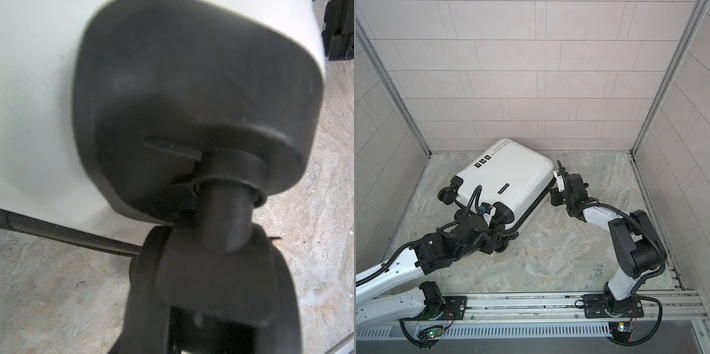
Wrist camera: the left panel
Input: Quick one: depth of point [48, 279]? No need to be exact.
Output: Approximately 23cm.
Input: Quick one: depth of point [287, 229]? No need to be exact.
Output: Approximately 27cm.
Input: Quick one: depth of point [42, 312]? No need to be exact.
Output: Approximately 22cm.
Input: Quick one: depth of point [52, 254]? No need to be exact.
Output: Approximately 24cm.
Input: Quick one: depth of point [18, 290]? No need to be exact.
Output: Approximately 22cm.
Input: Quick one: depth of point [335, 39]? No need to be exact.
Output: Approximately 19cm.
